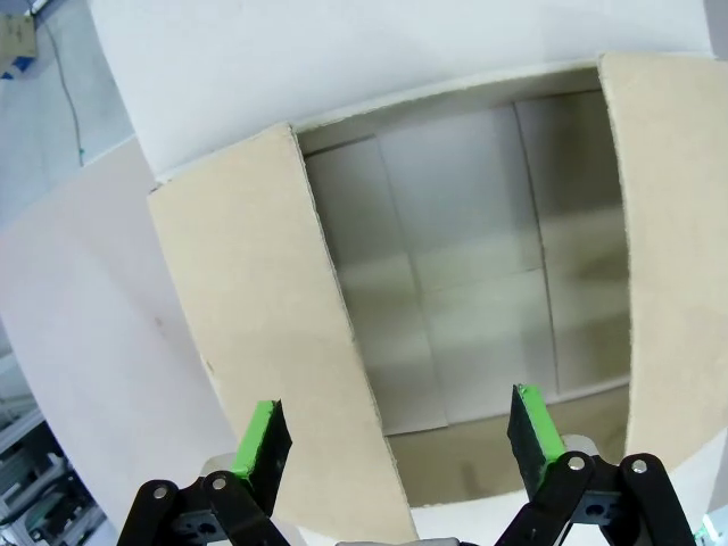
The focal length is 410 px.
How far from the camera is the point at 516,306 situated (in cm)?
30.2

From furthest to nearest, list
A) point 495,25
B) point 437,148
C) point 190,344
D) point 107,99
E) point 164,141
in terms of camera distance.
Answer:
1. point 107,99
2. point 190,344
3. point 437,148
4. point 164,141
5. point 495,25

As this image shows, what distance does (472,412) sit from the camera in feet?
1.082

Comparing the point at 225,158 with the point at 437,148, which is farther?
the point at 437,148

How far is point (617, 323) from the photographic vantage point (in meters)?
0.291

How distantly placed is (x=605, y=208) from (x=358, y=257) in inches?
7.58

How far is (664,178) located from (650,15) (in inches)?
3.72

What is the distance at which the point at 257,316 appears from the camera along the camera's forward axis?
195 mm

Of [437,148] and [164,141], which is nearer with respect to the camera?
[164,141]

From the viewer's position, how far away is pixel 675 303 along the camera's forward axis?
16.0cm

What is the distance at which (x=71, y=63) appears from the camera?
112.5 cm

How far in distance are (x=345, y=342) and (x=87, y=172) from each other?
1.096 feet

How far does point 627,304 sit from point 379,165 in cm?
22.5

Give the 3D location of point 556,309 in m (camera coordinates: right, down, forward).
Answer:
(0.149, 0.024, 0.296)

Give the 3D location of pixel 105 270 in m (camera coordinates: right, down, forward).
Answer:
(-0.257, -0.009, 0.356)

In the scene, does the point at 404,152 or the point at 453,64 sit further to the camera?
the point at 404,152

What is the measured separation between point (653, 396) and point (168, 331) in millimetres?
384

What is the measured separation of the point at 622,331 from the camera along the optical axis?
292 millimetres

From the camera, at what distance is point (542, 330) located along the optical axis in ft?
0.997

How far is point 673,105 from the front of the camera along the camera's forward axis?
0.139 m

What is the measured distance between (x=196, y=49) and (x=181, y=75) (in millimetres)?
17

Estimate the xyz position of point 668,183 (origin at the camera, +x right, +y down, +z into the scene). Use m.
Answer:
(0.136, -0.043, 0.146)

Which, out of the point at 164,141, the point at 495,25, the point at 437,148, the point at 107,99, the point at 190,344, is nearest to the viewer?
the point at 495,25
